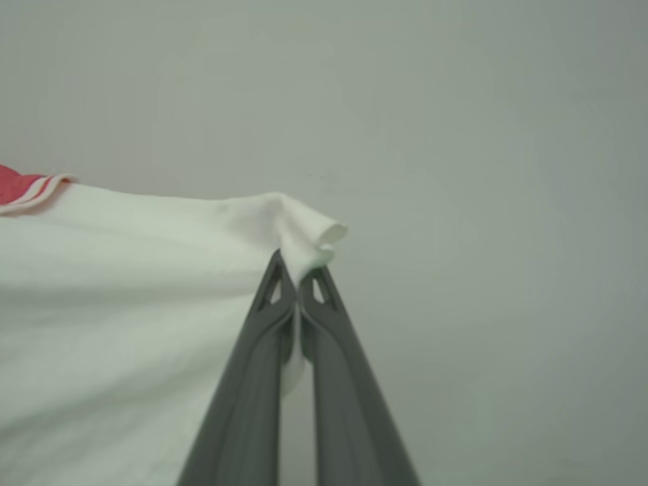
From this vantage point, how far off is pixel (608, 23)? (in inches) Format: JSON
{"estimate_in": 12.1}
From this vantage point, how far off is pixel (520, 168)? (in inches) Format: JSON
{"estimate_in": 12.4}
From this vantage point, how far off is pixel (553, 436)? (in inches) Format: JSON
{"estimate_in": 15.5}
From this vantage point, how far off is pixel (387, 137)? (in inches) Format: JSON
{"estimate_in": 11.8}
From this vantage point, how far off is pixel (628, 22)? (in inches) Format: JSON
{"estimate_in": 12.1}
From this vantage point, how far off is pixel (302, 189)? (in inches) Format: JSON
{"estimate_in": 11.8}
